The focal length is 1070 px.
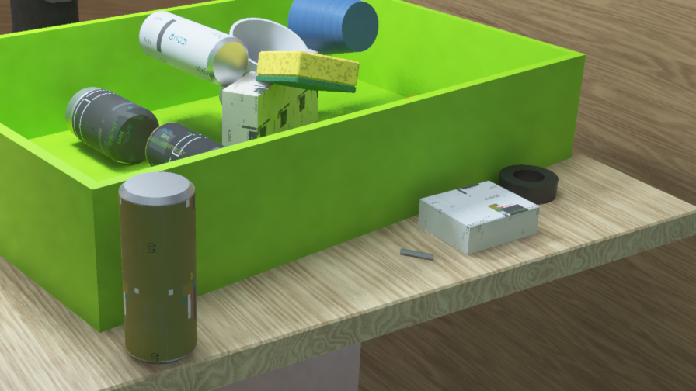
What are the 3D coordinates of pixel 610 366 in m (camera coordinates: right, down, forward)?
(0.352, 0.230, 1.439)

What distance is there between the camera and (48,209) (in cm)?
83.4

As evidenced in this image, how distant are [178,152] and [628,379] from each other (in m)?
0.71

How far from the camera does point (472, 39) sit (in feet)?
4.11

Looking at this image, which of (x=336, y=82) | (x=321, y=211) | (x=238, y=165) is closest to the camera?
(x=238, y=165)

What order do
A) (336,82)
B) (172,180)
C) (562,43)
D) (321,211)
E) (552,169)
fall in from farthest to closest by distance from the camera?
1. (562,43)
2. (552,169)
3. (336,82)
4. (321,211)
5. (172,180)

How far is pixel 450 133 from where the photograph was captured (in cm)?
103.7

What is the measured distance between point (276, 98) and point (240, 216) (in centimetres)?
27.1

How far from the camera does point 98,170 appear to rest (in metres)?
1.10

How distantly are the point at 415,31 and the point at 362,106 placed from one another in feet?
0.37

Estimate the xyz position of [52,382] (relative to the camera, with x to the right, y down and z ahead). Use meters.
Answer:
(-0.209, 0.132, 0.759)

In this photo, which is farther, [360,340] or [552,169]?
[552,169]

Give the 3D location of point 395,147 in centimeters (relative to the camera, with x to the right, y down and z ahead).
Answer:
(4.4, -4.4, 98.8)

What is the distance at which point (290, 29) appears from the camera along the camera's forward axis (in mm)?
1232

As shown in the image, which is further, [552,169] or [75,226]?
[552,169]

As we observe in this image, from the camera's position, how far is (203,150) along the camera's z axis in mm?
1028

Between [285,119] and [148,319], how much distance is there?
17.27 inches

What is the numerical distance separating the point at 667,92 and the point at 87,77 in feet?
2.21

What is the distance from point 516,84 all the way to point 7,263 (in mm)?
520

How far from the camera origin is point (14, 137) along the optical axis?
0.86 metres

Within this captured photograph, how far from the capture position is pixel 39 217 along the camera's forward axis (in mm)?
850

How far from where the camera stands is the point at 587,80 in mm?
1373
